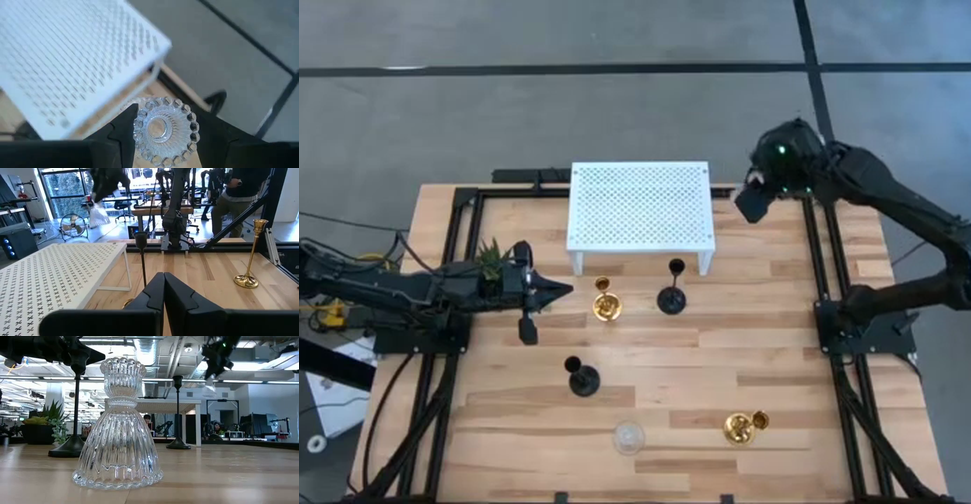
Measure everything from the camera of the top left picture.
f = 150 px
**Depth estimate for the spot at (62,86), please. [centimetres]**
That's 20.0 cm.

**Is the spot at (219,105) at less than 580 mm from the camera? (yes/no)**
yes

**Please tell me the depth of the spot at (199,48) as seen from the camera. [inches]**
Close to 58.4 in.

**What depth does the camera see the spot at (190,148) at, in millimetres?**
Estimated at 91 mm.

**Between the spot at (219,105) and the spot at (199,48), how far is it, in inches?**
Approximately 49.1 in.

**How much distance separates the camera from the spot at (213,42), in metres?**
Close to 1.538 m.

